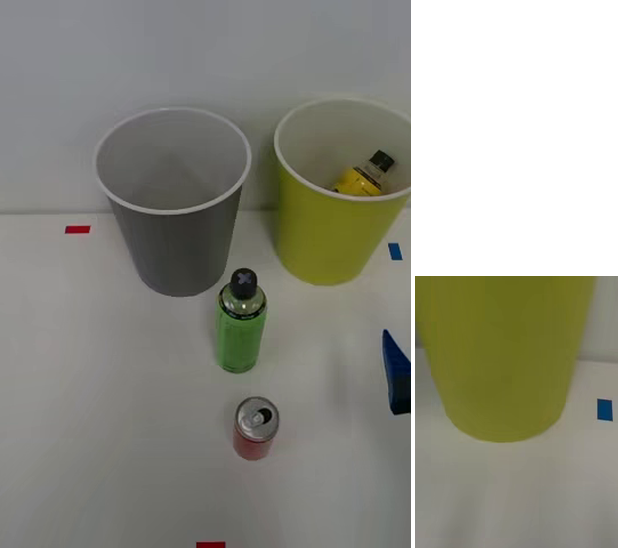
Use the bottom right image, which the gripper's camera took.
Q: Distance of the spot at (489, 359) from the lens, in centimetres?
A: The camera is 29.0 centimetres from the spot at (489, 359).
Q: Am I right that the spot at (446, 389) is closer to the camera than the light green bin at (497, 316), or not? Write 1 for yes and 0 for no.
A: 0
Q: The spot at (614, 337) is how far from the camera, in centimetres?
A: The camera is 45.8 centimetres from the spot at (614, 337).
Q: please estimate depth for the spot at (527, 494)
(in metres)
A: Approximately 0.333 metres.
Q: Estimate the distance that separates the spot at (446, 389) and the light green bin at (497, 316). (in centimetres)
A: 11.8 centimetres
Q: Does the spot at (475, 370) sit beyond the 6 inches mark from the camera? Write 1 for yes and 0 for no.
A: 1
